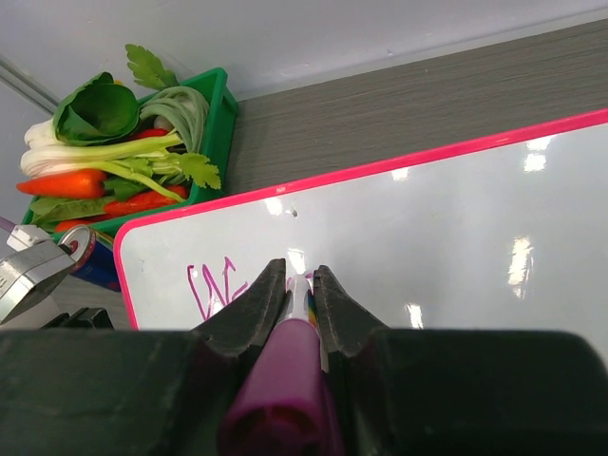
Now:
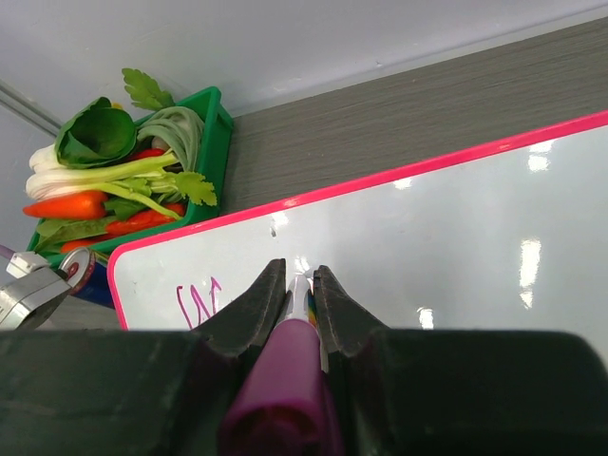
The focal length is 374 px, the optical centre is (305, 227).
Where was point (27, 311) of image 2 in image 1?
[30, 284]
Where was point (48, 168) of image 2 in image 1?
[45, 144]
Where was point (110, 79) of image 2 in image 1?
[111, 55]
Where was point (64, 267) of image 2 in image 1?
[63, 243]
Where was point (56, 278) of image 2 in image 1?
[60, 252]
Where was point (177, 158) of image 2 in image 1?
[181, 138]
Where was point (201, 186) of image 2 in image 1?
[206, 169]
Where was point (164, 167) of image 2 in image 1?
[167, 148]
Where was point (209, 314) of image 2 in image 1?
[221, 296]
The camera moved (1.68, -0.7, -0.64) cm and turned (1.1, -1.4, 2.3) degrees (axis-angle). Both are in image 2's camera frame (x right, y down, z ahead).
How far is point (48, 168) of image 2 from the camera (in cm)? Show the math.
In image 1: (45, 144)
Lens distortion: small
Without the rotation = (45, 144) rotated by (-1.1, 1.4, -2.3) degrees = (56, 163)
Disparity in x = 56 - 48 = 8 px, too small to triangulate
Depth ~ 56.4 cm
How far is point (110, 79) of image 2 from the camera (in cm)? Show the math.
In image 1: (111, 55)
Lens distortion: small
Without the rotation = (111, 55) rotated by (-1.1, 1.4, -2.3) degrees = (118, 73)
Disparity in x = 118 - 110 = 8 px, too small to triangulate
Depth ~ 61.9 cm
